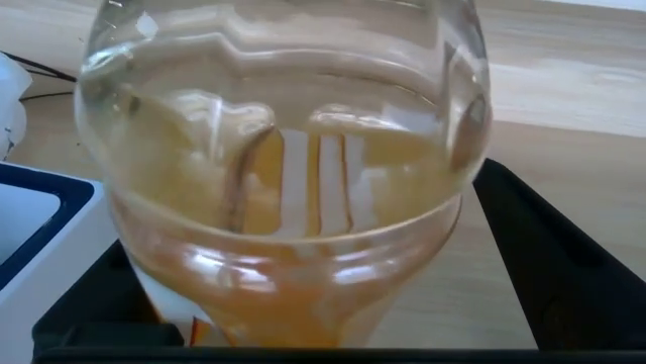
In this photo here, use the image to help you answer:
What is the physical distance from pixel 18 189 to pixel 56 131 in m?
0.215

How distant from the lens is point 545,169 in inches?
14.39

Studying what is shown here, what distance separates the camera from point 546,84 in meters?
0.417

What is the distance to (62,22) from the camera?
44.2 centimetres

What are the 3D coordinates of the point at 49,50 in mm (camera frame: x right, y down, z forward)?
(-378, -187, 464)

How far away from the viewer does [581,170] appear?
371 millimetres

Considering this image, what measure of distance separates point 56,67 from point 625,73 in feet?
2.456

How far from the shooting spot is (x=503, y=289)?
23.9 centimetres

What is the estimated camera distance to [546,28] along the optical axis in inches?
14.95

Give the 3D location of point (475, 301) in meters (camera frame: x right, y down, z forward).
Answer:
(0.108, 0.082, 0.230)

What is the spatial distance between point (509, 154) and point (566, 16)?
6.50 inches

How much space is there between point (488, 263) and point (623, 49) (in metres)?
0.334

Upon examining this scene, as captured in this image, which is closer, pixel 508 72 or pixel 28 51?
pixel 508 72

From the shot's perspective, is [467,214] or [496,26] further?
[496,26]

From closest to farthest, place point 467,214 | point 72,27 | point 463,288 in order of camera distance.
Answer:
point 463,288 < point 467,214 < point 72,27

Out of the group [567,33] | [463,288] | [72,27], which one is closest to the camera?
[463,288]

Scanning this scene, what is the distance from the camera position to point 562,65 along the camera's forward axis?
15.76 inches

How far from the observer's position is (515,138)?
1.363 ft

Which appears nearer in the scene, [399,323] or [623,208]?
[399,323]

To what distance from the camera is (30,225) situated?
0.542ft

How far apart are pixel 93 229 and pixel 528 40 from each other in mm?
466

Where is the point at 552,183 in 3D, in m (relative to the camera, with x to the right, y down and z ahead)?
(0.244, 0.000, 0.347)

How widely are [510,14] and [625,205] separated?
0.776 ft
